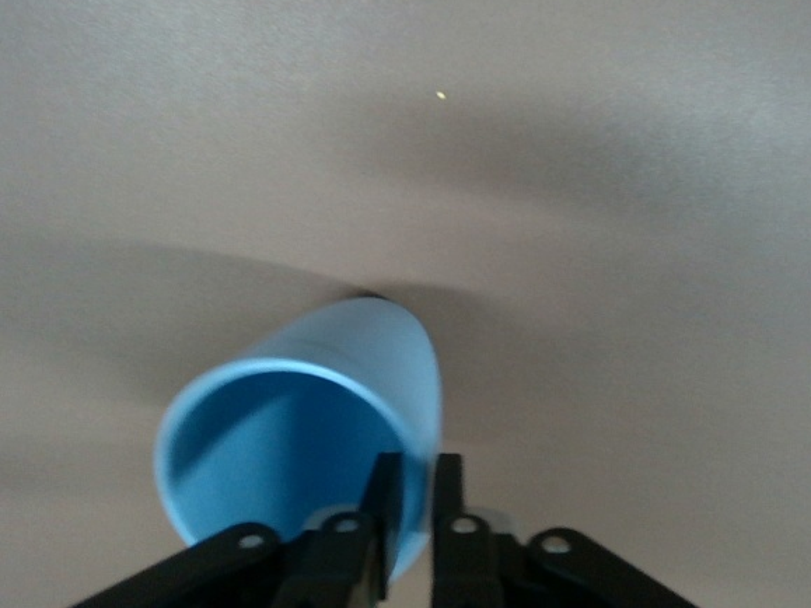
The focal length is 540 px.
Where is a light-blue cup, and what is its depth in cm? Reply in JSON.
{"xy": [272, 439], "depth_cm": 19.5}
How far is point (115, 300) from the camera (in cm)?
23.5
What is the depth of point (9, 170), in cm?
21.2
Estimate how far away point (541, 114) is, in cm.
22.3
